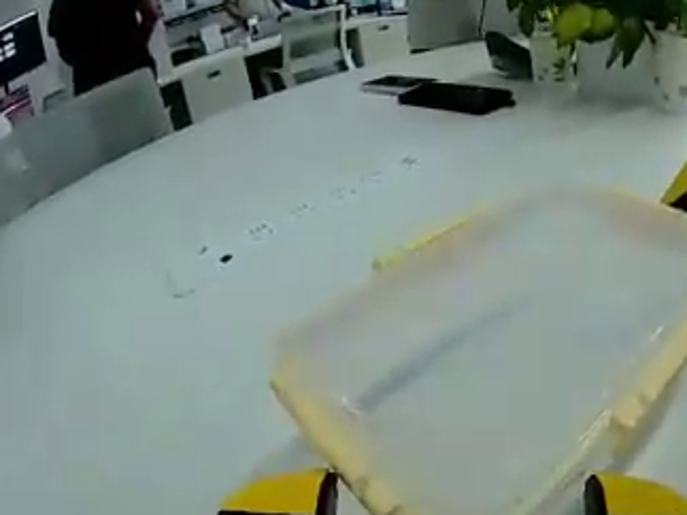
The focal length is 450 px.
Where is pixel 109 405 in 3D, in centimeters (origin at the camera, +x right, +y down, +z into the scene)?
(-15.7, 9.0, 25.2)

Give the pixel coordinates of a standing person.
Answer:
(105, 15)

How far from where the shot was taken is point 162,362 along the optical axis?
274 mm

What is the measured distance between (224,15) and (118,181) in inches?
189.82

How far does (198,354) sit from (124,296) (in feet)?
0.430

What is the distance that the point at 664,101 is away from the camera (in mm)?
469

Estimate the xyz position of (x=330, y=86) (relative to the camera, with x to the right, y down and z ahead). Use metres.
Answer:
(-0.039, -0.339, 0.858)

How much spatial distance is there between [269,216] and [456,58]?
0.705 metres

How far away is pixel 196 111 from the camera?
8.537 ft

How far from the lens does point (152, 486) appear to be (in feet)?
0.646

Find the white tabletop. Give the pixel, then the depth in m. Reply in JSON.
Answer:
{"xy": [90, 403], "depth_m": 0.258}

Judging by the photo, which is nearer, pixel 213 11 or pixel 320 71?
pixel 320 71

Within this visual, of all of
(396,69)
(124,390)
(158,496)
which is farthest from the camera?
(396,69)

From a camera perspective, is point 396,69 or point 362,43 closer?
point 396,69

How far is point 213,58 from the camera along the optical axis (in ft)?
8.602

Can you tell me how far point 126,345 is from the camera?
0.298 meters

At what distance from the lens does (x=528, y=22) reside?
0.593m

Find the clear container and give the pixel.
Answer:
[503, 360]

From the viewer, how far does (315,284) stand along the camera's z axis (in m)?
0.305

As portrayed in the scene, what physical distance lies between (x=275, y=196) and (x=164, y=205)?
159mm
